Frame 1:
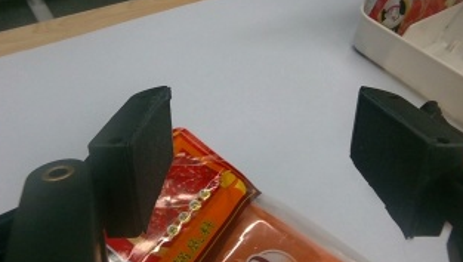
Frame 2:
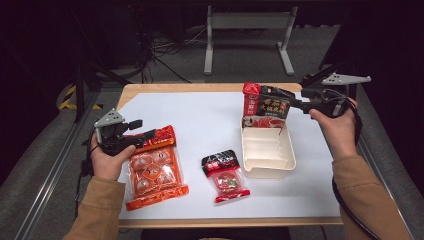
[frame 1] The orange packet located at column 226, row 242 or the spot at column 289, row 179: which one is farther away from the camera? spot at column 289, row 179
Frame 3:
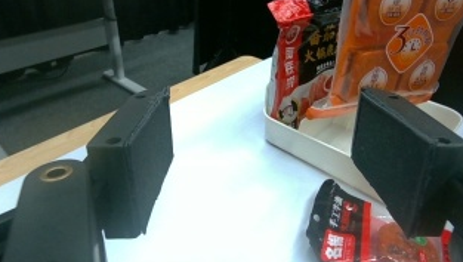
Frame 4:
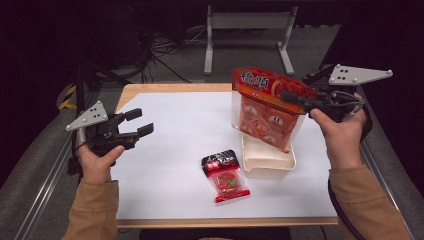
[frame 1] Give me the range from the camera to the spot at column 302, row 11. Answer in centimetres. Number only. 45.5
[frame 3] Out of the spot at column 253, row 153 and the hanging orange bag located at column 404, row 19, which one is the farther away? spot at column 253, row 153
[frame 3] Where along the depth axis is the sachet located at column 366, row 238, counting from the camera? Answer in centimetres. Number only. 33.2
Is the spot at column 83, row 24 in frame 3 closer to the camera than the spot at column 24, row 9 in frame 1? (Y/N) N
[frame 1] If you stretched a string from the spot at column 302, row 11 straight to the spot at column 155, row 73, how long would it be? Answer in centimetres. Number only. 24.4
